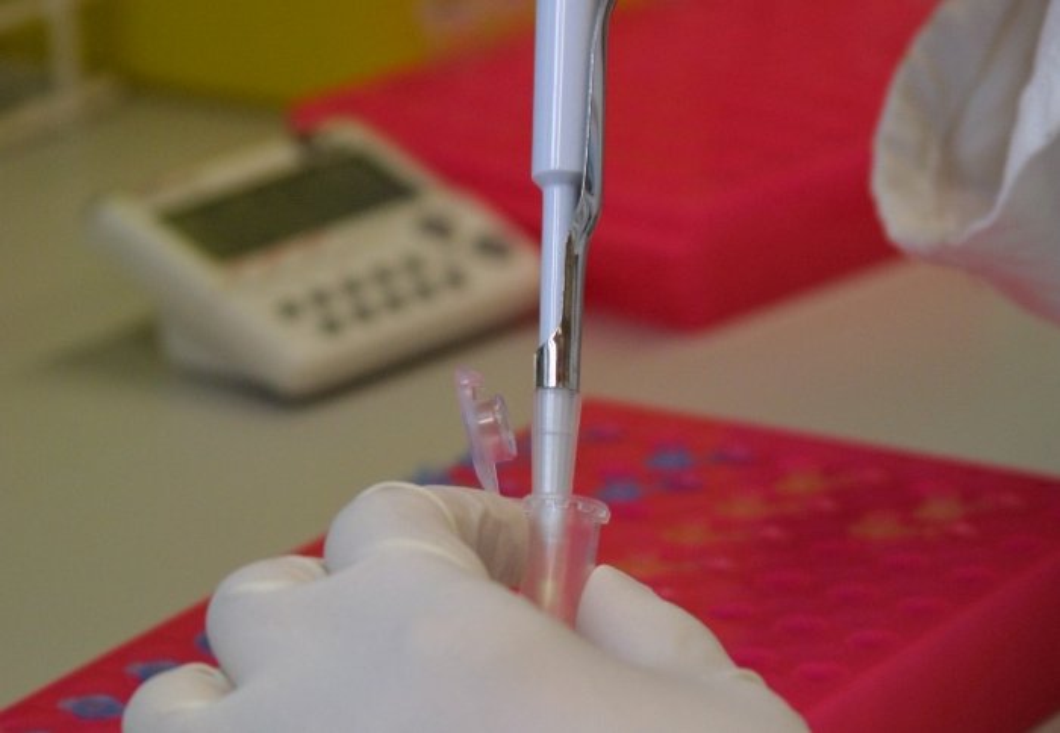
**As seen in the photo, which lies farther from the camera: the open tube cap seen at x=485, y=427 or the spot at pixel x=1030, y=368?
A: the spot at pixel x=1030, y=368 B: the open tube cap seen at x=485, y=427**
A

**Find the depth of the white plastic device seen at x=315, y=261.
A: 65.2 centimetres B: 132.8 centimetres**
A

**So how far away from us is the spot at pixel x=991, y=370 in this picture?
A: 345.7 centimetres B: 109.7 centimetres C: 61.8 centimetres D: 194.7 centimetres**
C

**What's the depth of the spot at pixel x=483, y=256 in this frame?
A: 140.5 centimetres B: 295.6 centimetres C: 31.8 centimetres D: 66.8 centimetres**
D

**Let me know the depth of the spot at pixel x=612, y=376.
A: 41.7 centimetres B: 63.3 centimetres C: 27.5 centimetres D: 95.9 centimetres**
B

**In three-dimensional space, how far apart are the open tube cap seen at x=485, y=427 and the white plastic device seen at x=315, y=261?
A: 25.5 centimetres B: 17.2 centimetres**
A

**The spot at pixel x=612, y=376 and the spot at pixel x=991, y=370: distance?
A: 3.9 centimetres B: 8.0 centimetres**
B

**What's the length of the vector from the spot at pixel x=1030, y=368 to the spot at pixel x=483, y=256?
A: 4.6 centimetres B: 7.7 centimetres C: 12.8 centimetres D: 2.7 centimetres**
C

